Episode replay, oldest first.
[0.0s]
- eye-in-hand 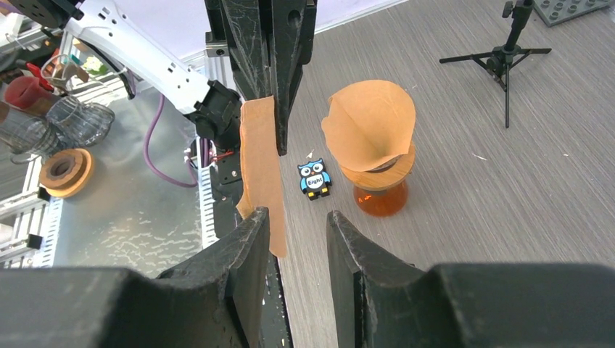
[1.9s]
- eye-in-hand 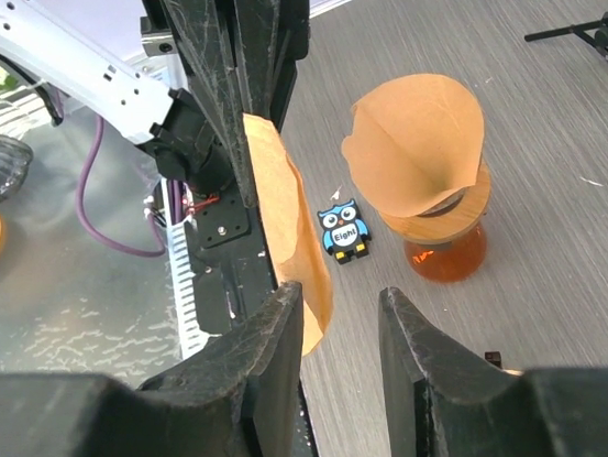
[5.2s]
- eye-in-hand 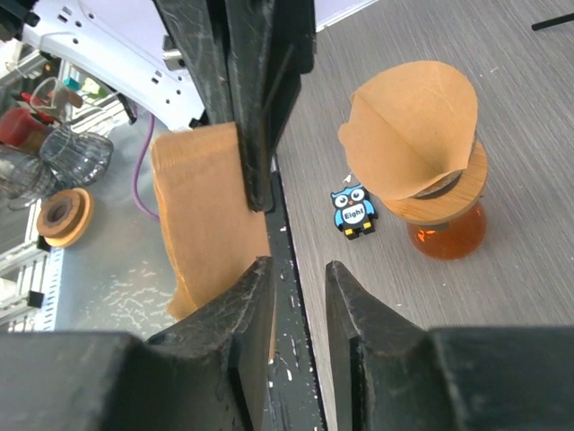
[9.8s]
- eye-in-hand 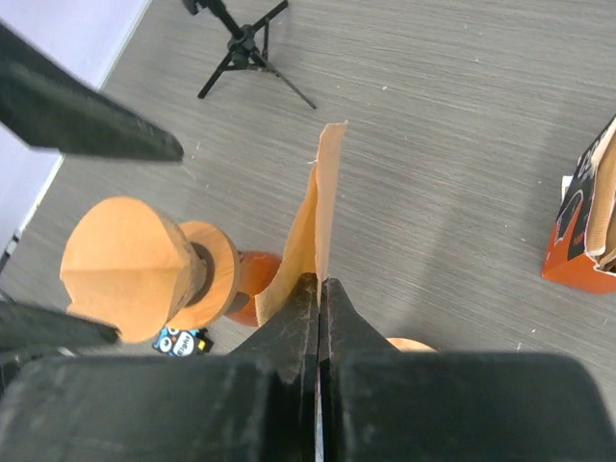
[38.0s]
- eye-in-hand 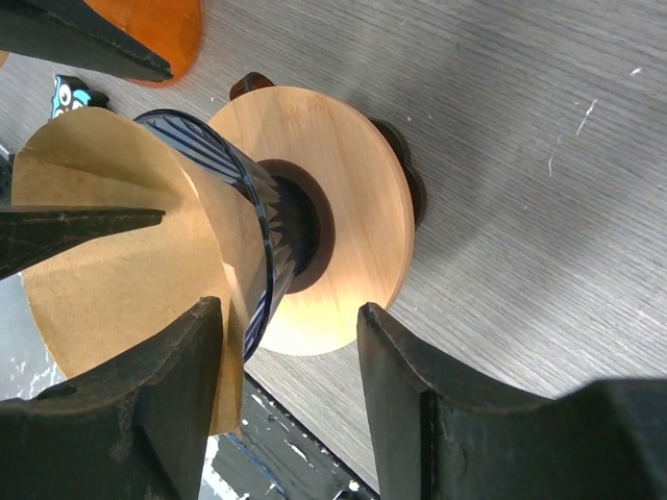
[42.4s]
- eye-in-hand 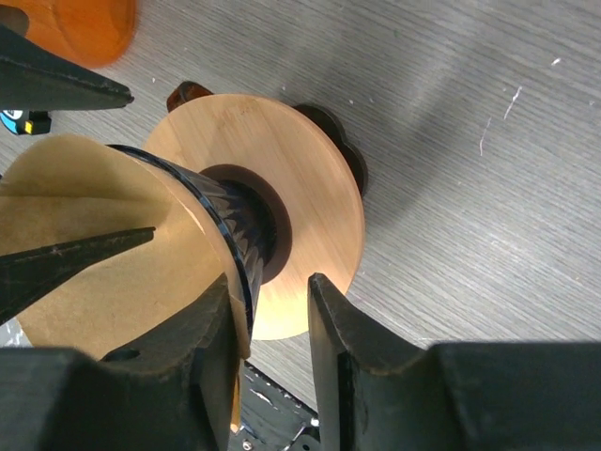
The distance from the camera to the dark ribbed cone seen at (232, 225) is 119 mm.
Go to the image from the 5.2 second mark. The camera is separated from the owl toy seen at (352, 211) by 505 mm.
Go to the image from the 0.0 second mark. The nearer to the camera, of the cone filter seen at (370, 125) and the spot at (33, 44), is the cone filter seen at (370, 125).
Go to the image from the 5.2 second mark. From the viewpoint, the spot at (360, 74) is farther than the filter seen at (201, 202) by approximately 505 mm.
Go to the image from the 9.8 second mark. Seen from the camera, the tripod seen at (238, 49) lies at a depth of 536 mm.
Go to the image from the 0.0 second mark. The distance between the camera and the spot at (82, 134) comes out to 723 mm.
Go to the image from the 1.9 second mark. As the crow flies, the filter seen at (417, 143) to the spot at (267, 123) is 235 mm.
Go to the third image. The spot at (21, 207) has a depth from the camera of 805 mm.
